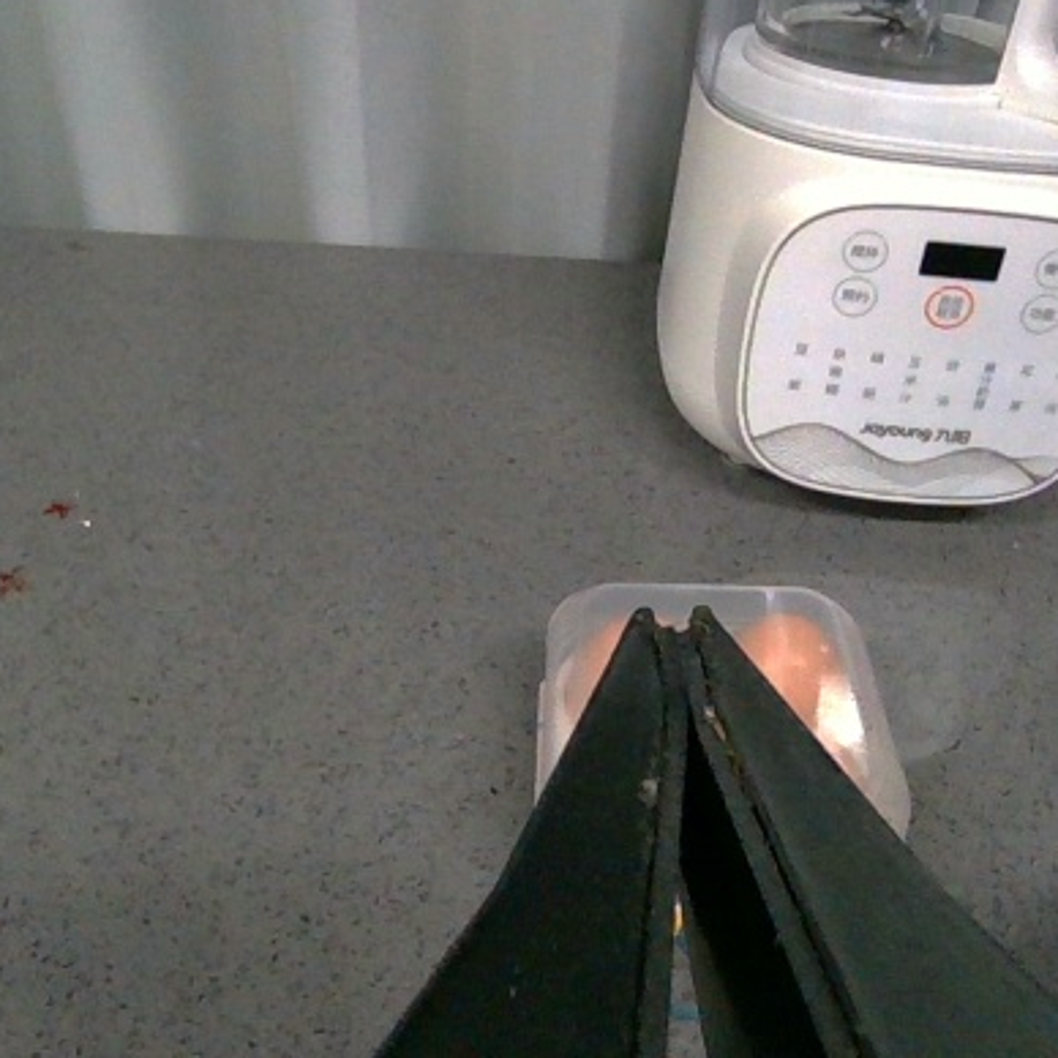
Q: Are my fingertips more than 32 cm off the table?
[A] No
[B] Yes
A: A
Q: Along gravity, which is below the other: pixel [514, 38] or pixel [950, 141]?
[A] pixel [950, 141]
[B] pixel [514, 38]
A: B
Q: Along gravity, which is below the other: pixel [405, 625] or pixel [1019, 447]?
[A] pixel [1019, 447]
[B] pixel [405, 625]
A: B
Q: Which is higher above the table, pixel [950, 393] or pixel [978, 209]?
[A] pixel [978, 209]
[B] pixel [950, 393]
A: A
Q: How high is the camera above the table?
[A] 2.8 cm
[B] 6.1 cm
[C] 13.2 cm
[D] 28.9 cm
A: D
